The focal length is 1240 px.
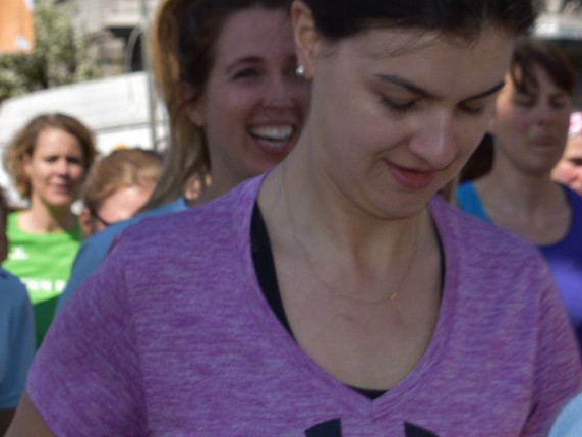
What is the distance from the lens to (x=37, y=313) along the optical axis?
432 centimetres

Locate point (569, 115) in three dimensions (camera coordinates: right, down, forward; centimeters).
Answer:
(89, -33, 397)

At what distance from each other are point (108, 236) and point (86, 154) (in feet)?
10.3

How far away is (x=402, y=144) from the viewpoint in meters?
1.53

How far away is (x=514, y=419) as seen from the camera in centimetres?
162

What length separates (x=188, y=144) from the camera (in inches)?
111

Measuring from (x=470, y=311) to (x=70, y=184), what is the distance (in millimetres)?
4026

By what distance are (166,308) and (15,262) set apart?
3.87 metres

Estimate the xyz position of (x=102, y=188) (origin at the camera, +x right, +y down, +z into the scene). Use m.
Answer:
(-0.71, -0.11, 4.69)

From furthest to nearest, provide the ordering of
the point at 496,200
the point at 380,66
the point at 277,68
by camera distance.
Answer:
1. the point at 496,200
2. the point at 277,68
3. the point at 380,66

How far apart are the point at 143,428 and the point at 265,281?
250mm

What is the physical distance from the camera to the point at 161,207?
2.67 metres

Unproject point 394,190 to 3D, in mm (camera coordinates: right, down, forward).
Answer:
(131, -35, 1576)

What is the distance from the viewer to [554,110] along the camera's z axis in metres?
3.93

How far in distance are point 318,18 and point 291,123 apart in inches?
38.5

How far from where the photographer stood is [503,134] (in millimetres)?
4010

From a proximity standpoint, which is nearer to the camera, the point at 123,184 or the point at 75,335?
the point at 75,335

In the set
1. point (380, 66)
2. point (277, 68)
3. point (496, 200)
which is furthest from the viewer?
point (496, 200)

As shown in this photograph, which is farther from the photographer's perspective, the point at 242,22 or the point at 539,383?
the point at 242,22

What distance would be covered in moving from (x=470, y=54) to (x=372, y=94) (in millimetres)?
127

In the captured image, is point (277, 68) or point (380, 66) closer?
point (380, 66)

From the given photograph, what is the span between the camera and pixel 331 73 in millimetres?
1571

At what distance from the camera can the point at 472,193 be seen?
3.96m
